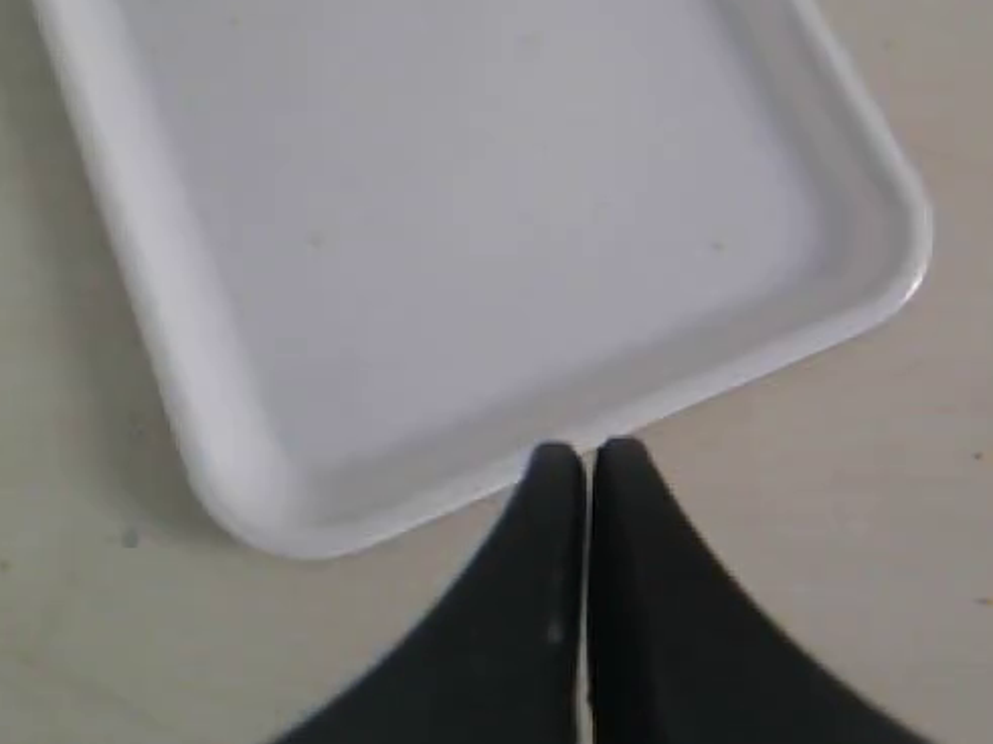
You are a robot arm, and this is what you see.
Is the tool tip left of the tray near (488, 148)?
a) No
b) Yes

a) No

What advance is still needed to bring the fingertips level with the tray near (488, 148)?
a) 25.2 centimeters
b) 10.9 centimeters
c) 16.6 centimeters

c) 16.6 centimeters

